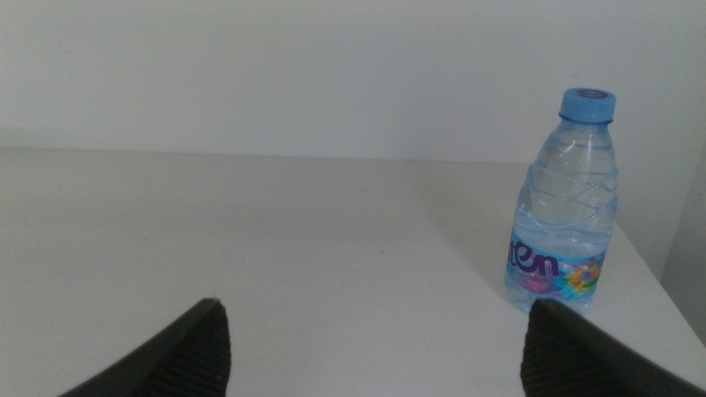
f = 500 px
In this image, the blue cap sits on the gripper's right.
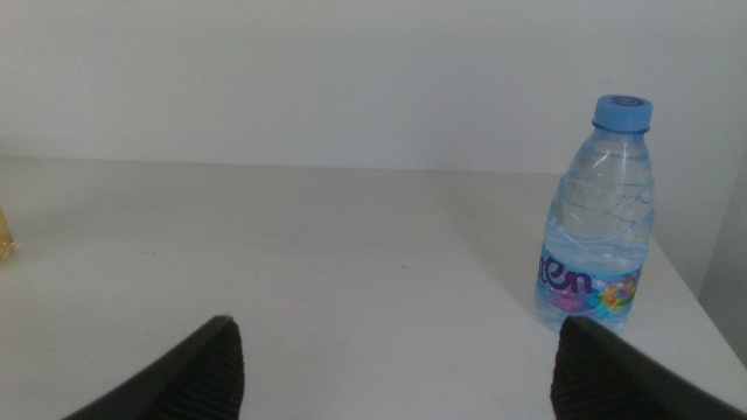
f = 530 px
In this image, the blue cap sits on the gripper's right.
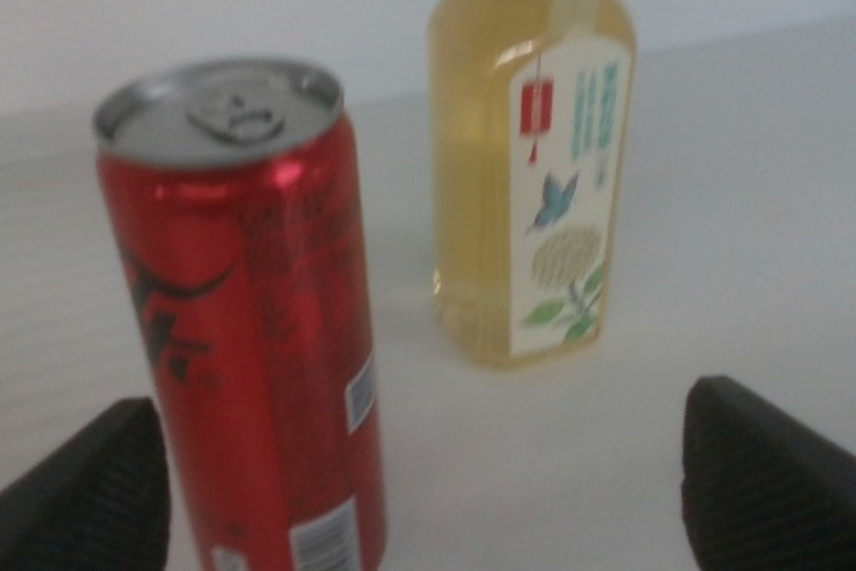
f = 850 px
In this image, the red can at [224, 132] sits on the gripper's left.
